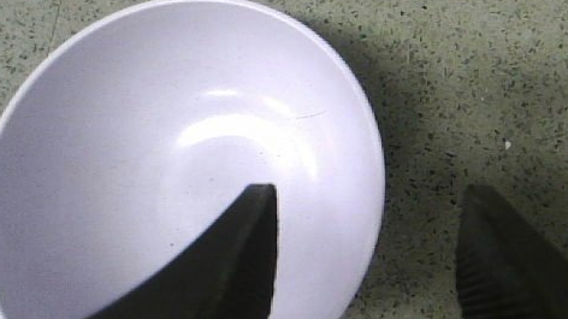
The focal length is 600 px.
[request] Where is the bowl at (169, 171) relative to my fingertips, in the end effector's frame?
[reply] 81 mm to the left; 51 mm down; 113 mm forward
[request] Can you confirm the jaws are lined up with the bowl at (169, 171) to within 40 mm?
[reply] no
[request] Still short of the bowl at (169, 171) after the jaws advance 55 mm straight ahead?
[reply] yes
